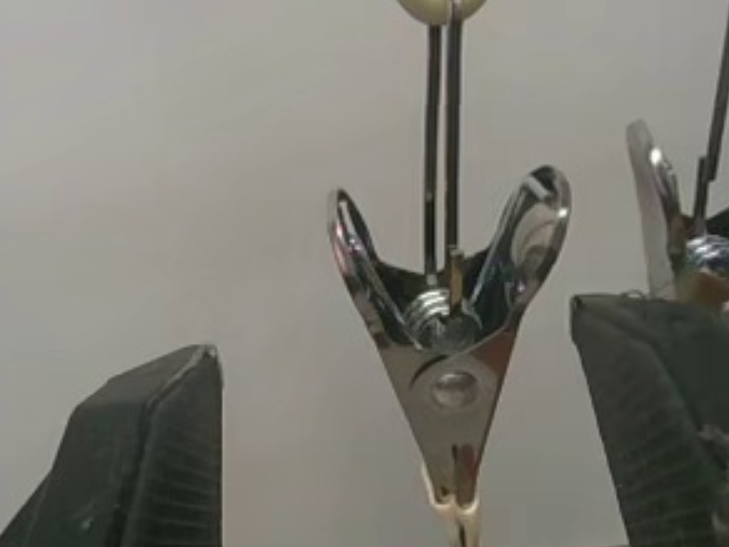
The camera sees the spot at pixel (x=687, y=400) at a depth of 8 centimetres.
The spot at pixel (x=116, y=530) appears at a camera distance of 7 centimetres.
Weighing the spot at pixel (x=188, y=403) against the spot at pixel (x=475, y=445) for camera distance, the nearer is the spot at pixel (x=188, y=403).
